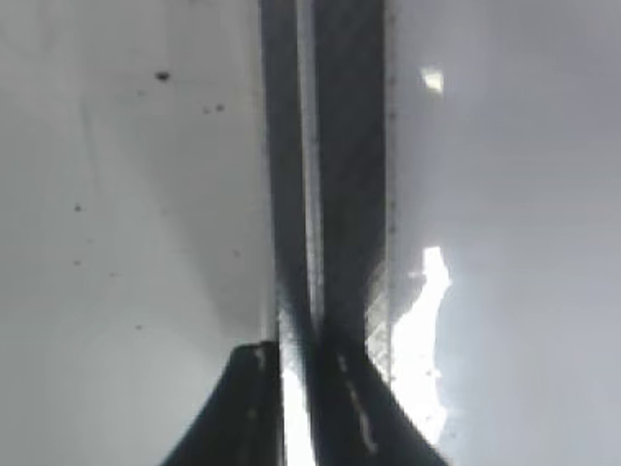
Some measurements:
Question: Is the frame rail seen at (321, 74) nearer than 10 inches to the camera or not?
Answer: yes

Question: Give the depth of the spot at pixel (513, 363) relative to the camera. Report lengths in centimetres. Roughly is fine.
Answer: Roughly 13 centimetres from the viewpoint.

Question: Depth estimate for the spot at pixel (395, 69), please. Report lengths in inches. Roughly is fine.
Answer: I'd say 4 inches.

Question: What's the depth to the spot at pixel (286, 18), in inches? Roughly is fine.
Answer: I'd estimate 4 inches.

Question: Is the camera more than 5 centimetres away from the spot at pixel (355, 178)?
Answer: yes

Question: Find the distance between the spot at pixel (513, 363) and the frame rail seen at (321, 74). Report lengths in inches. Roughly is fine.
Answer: About 2 inches.

